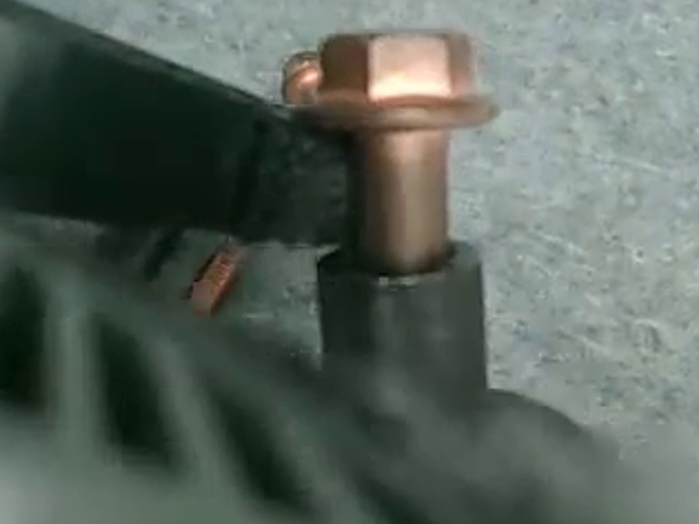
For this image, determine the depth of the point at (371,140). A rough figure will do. approx. 4 in
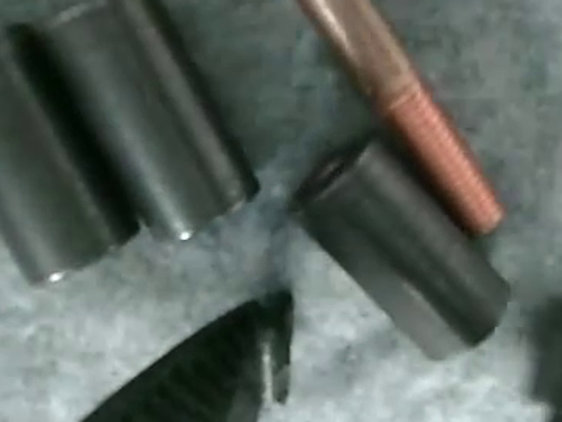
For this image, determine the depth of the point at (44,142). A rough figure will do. approx. 4 in
